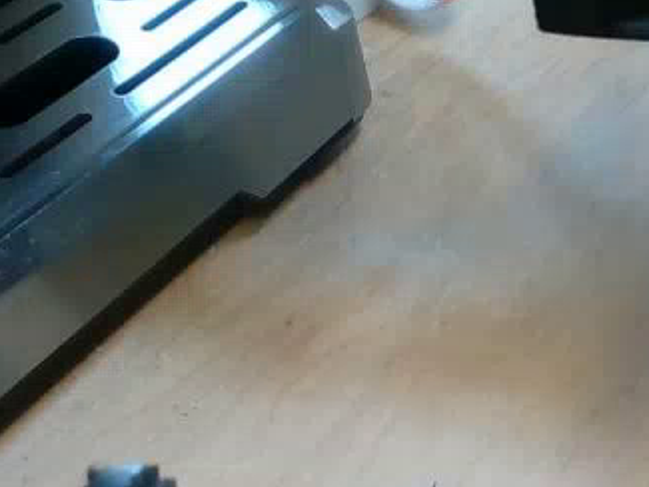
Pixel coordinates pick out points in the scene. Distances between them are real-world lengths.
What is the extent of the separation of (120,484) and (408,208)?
0.32 m

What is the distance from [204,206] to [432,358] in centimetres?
8.4

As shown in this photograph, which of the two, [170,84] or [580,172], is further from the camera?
[580,172]

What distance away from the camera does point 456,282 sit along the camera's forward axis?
15.58 inches

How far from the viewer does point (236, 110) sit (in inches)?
14.96

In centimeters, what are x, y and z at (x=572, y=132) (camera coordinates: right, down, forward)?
(9.5, -4.3, 46.2)

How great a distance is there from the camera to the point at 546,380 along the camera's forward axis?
14.34 inches

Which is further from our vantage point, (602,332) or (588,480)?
(602,332)

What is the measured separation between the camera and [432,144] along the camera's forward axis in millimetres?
453

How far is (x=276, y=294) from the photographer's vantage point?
0.39 metres

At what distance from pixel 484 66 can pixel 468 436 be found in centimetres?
19.8

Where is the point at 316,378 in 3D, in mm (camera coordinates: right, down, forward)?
(-2, 40, 362)

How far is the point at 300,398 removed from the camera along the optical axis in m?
0.35

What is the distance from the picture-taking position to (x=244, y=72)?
38.5cm

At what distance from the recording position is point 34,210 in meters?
0.33

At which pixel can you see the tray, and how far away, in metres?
(40, 110), 0.361 metres

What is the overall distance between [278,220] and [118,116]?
77 mm

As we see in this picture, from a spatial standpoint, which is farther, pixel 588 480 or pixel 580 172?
pixel 580 172
